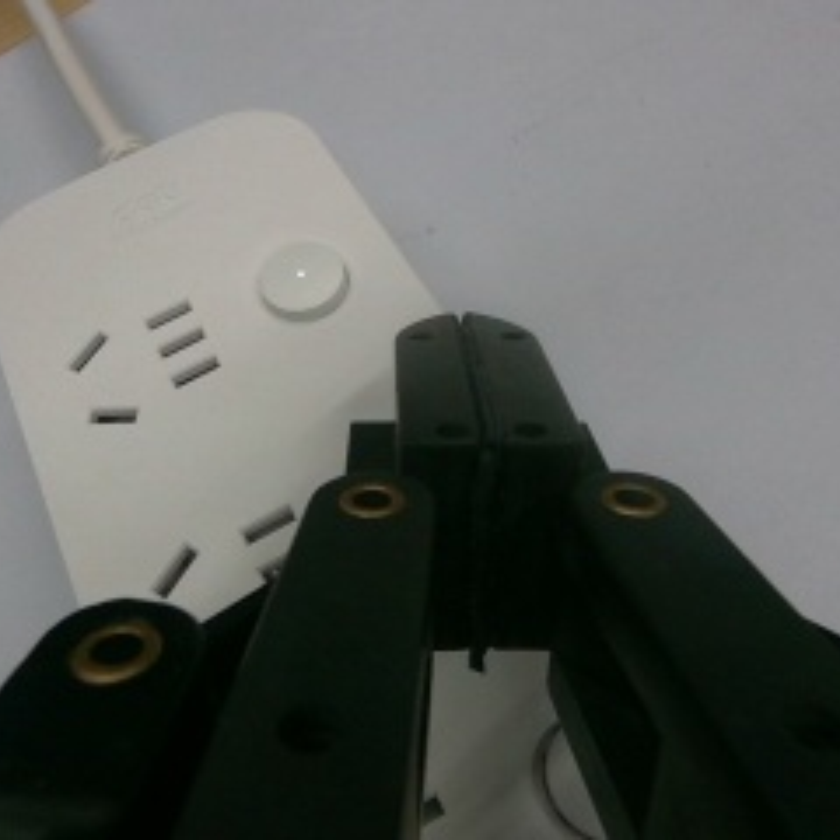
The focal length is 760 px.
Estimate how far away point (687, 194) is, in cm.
17.2
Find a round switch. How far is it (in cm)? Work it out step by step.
Position in the image: (302, 278)
Opposite edges: (259, 283), (346, 275)
Size in the image = √((346 - 259)² + (283 - 275)²) = 87 px
True size ≈ 1.4 cm
Depth = focal length · true size / size in the image = 760 · 1.4 / 87 = 12.2 cm
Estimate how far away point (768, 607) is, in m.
0.063
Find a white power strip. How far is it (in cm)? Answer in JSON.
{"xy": [173, 376], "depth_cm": 11.9}
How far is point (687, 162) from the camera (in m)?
0.176
